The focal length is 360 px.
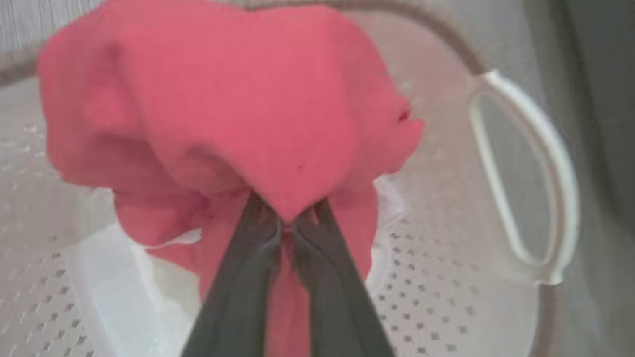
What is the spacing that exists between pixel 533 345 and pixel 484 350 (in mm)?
28

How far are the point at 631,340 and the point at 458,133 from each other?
42.2 cm

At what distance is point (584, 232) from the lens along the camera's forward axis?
40.9 centimetres

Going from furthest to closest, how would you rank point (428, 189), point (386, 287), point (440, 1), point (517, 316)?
point (440, 1), point (386, 287), point (428, 189), point (517, 316)

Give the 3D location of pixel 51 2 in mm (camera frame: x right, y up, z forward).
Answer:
(-221, 145, 263)

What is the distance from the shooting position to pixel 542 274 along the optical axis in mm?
187

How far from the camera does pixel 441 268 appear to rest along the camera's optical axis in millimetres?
249

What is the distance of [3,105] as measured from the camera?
0.14 meters

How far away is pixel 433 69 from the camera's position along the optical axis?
7.40 inches

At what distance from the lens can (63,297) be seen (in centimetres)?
24.9

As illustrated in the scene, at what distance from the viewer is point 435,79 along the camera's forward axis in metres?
0.19

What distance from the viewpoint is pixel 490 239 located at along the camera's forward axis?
21.0cm

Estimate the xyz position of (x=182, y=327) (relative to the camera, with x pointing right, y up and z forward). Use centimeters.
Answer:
(-10.6, -11.5, 28.4)

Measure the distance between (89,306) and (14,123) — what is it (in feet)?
0.55

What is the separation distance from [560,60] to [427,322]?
1.067 ft

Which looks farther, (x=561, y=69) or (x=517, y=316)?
(x=561, y=69)

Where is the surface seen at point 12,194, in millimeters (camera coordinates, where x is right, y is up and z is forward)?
(-173, -10, 191)

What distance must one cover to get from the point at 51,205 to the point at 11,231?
0.03 meters

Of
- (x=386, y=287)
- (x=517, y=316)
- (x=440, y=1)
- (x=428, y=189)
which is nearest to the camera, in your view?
(x=517, y=316)

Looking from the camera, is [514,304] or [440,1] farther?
[440,1]

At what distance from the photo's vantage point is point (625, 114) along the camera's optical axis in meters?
0.30

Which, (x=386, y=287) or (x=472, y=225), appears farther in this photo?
(x=386, y=287)
